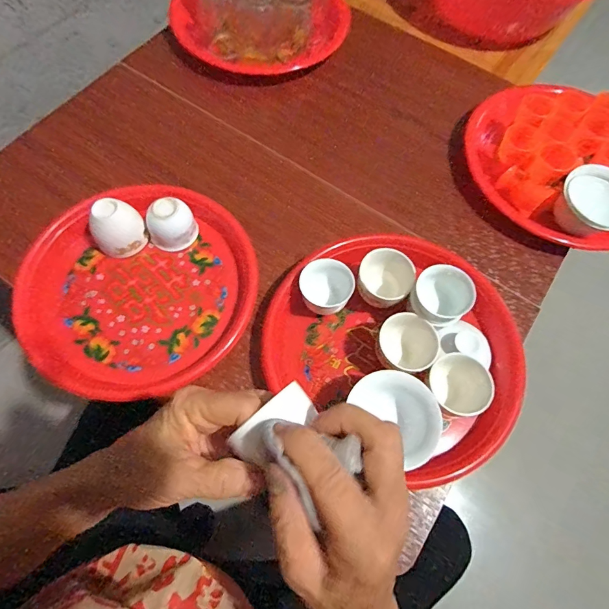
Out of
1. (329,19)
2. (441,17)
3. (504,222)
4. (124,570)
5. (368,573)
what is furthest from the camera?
(441,17)

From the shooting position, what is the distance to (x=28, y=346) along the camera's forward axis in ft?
1.262

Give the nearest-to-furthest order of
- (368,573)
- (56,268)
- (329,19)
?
(368,573) → (56,268) → (329,19)

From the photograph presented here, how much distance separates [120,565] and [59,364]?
202 millimetres

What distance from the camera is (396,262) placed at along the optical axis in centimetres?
43.0

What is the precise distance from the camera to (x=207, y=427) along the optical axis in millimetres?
236

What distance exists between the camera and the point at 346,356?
0.407 m

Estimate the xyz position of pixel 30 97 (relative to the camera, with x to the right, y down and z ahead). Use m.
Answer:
(-0.466, -0.351, 0.669)

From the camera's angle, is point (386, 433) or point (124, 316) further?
point (124, 316)

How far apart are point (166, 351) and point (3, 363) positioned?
2.512 feet

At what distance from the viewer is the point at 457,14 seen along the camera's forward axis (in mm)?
706

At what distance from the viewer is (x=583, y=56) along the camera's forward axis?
1.761 m

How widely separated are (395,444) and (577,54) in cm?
228.4

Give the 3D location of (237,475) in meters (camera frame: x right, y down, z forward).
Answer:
(-0.039, 0.098, 0.221)

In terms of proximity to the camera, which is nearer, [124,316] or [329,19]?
[124,316]

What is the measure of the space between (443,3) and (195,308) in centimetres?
70.6

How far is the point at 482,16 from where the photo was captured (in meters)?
0.695

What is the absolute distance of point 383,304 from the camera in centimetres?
39.4

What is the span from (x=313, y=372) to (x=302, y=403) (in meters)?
0.160

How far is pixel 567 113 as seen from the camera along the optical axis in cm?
48.3

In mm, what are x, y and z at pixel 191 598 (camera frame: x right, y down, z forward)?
(-104, 272, 356)

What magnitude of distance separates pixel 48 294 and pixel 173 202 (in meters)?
0.164

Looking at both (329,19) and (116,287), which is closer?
(116,287)
